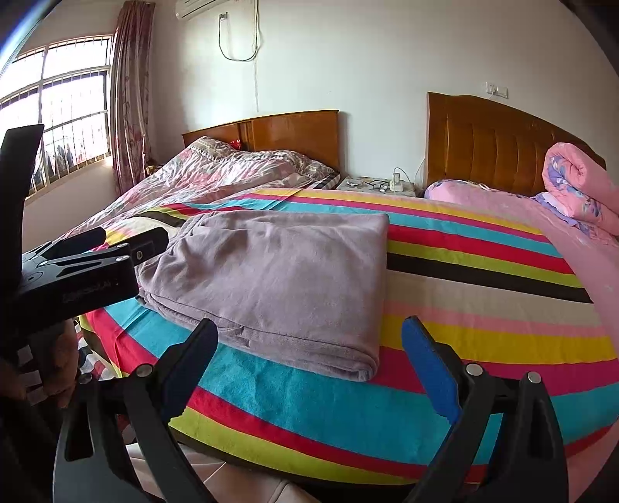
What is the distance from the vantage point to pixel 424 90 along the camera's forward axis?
3.914 ft

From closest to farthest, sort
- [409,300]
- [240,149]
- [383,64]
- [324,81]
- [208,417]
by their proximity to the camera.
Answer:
1. [208,417]
2. [409,300]
3. [383,64]
4. [324,81]
5. [240,149]

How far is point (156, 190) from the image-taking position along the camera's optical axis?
138.6 cm

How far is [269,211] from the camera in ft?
1.296

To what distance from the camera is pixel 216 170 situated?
1560 mm

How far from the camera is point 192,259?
27.9cm

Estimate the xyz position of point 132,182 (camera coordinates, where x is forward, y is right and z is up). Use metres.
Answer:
(1.732, -1.730, 0.721)

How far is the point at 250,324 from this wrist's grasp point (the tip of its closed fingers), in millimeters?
87

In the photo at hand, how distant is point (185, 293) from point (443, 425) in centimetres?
27.9

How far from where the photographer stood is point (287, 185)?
4.346ft

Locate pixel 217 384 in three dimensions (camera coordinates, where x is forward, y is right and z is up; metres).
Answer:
(0.184, -0.087, -0.117)

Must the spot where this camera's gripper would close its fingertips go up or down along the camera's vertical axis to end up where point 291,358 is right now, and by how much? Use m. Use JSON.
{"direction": "down", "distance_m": 0.051}

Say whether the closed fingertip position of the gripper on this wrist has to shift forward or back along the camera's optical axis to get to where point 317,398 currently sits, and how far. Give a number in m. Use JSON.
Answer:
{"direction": "forward", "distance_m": 0.045}

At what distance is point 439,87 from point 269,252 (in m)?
1.697

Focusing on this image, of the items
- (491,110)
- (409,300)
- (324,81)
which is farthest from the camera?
(324,81)

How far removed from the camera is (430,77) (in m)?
1.124

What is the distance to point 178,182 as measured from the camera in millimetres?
1519

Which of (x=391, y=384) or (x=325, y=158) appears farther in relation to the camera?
(x=325, y=158)

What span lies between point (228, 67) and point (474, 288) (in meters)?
2.273

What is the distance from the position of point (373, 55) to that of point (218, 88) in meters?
1.343

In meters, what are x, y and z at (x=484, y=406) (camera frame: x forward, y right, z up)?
(0.047, 0.052, -0.045)

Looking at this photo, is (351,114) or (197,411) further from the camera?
(351,114)

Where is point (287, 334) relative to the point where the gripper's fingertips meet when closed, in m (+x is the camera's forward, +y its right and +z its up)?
(0.055, -0.021, -0.026)

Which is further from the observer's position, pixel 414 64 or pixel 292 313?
pixel 414 64

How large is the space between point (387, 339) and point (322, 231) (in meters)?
0.162

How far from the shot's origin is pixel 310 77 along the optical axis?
4.573ft

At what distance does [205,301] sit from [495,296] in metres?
0.358
